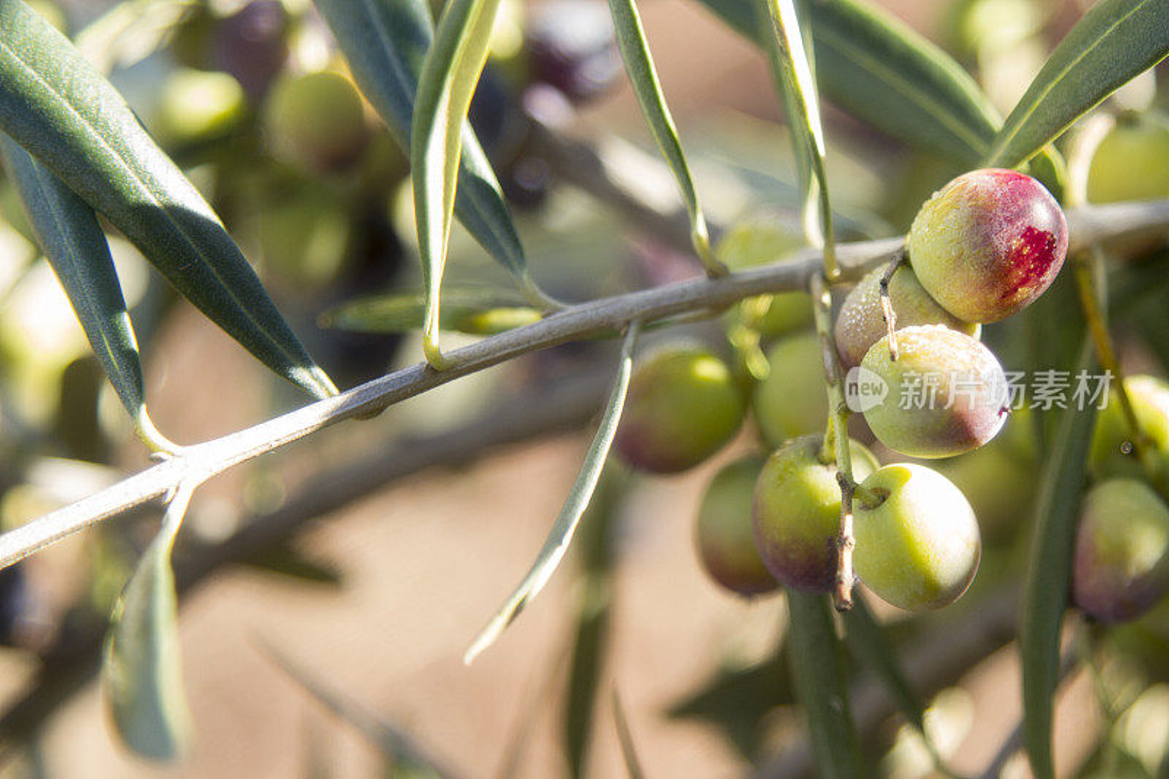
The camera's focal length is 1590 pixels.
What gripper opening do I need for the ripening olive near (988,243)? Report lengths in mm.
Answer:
About 17mm.
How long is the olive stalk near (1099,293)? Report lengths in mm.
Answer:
About 48mm.
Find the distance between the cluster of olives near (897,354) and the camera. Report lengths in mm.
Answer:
About 166mm.
